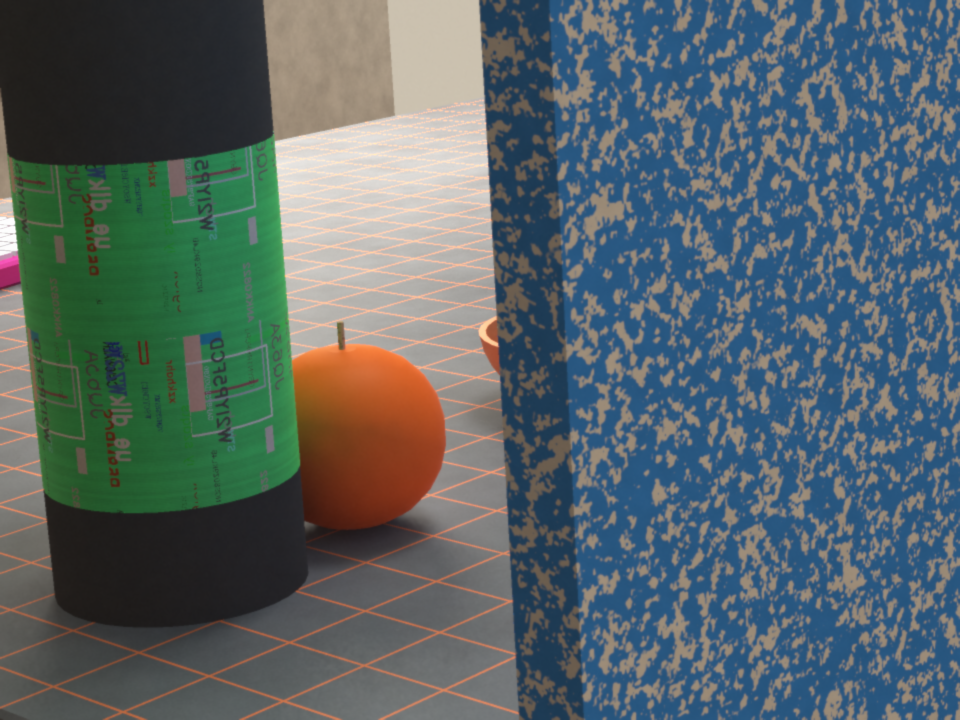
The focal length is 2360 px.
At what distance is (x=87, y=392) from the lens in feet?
2.510

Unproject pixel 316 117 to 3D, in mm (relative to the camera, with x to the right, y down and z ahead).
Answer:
(-442, -655, 6376)

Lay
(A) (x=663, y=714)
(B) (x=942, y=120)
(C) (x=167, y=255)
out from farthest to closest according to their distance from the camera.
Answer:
(C) (x=167, y=255), (B) (x=942, y=120), (A) (x=663, y=714)

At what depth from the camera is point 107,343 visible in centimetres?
75.8

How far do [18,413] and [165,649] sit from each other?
0.317 meters

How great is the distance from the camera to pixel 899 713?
2.076 ft

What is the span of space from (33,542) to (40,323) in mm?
132

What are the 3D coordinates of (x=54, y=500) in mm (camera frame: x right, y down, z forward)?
(-142, 47, 790)

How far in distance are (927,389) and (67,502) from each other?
304 millimetres

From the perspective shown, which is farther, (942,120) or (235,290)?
(235,290)

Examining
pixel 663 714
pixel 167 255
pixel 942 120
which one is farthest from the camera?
pixel 167 255

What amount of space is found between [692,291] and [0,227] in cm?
91.8

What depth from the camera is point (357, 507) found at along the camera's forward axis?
84.3 centimetres

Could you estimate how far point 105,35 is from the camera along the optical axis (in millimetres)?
732

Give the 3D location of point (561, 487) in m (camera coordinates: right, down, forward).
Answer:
(0.018, 0.028, 0.521)

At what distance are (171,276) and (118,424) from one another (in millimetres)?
52

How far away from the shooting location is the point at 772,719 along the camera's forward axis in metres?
0.588

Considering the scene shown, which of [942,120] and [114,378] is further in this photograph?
[114,378]

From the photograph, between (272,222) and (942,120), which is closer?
(942,120)

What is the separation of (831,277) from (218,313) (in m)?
0.249

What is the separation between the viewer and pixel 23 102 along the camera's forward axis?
29.55 inches

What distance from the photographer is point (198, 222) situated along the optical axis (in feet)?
2.468

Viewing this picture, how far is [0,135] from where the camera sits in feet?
17.979
